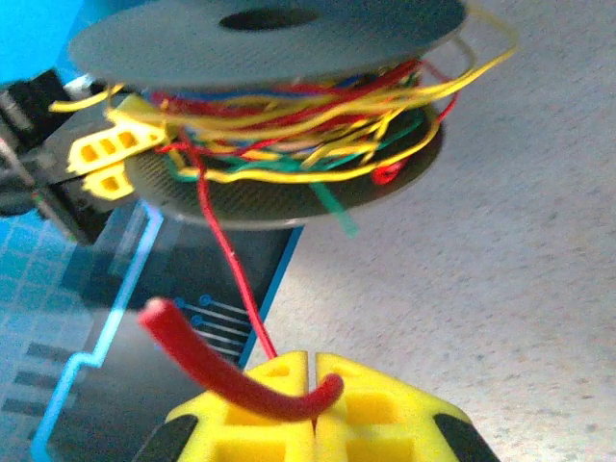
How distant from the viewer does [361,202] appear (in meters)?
0.165

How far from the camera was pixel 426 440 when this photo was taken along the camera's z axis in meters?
0.057

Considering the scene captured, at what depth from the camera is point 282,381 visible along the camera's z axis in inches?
2.99

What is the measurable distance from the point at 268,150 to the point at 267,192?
19 mm

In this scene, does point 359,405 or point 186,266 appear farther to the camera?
point 186,266

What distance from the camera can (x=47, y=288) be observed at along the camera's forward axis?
1.761 ft

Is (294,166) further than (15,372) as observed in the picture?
No

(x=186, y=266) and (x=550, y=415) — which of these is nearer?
(x=550, y=415)

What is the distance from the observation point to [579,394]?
195mm

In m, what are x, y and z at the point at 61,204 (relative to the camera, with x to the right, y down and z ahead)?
(-0.154, -0.019, 0.231)

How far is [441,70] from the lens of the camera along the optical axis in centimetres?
42.8

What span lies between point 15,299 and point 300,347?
16.12 inches

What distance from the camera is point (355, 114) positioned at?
0.149 meters

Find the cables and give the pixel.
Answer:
(308,115)

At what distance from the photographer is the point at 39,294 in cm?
53.4

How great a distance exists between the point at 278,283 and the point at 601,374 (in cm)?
49.0

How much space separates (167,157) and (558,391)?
25.3cm

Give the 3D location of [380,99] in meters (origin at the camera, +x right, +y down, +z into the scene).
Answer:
(0.027, -0.051, 0.142)
